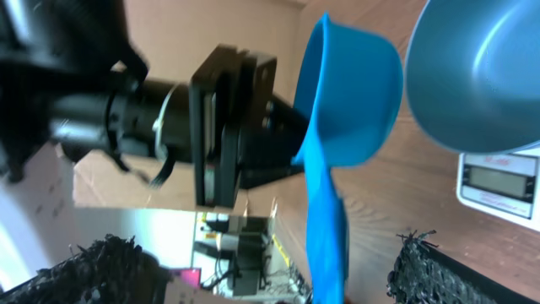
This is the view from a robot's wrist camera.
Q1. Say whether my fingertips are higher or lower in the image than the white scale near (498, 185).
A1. In the image, the fingertips appear lower than the white scale near (498, 185).

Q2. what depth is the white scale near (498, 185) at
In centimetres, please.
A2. 25.6 centimetres from the camera.

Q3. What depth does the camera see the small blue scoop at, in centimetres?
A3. It's roughly 12.5 centimetres from the lens.

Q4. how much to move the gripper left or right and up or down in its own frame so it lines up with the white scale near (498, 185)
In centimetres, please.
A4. In the tool frame, pointing the fingers straight at the white scale near (498, 185) calls for a shift of 21.7 centimetres right and 6.5 centimetres down.

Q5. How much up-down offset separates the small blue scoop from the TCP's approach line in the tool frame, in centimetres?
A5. Just 4.5 centimetres up.

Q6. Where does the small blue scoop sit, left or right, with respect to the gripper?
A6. Right, as far as I can tell.

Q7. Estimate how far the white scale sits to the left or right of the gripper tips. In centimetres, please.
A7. 21.7 centimetres right to line up with the white scale.

